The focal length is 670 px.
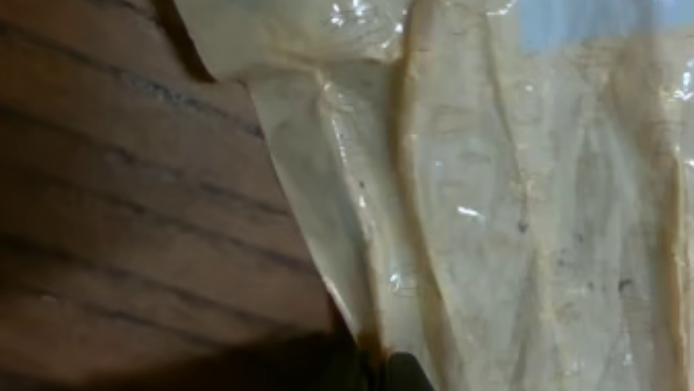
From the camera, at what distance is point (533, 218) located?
105 millimetres

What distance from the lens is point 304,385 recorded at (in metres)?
0.10

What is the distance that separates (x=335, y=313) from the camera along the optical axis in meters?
0.10

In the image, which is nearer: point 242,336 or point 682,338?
point 242,336

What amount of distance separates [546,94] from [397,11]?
0.03m

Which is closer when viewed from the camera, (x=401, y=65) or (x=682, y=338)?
(x=401, y=65)

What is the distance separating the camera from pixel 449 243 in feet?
0.33

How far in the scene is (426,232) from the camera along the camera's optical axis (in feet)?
0.32

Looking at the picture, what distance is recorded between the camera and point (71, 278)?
85 mm

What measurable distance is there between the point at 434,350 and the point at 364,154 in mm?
32

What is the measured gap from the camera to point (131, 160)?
0.09 meters

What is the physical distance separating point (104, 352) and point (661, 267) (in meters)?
0.09

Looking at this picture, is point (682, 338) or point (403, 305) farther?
point (682, 338)

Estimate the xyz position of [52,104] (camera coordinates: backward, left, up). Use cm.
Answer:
(-8.1, 3.5, 1.1)

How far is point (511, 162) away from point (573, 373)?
1.51 inches

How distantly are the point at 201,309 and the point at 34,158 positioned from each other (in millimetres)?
29

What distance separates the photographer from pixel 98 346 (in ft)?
0.29

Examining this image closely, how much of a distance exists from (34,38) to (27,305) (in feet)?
0.10

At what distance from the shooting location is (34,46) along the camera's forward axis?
79mm

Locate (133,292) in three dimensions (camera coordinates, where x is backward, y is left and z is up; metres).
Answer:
(-0.089, 0.027, -0.012)

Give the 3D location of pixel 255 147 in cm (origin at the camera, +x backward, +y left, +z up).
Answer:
(-9.2, 1.2, 0.7)
